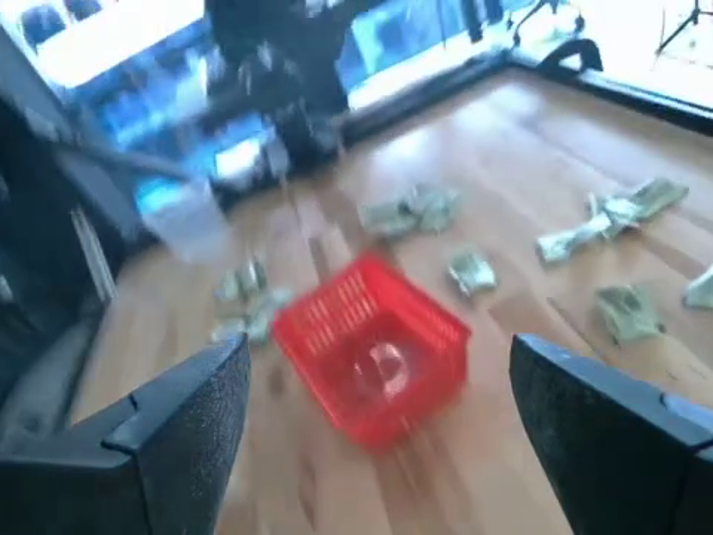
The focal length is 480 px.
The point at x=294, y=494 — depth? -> 0.35 m.
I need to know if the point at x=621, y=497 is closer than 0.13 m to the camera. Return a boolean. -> True
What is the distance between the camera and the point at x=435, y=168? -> 0.64 m.
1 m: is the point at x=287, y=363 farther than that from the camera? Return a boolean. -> False
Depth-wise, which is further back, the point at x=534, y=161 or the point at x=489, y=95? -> The point at x=489, y=95.
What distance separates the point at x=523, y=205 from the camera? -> 0.51 m.
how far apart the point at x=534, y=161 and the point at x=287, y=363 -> 0.36 m.
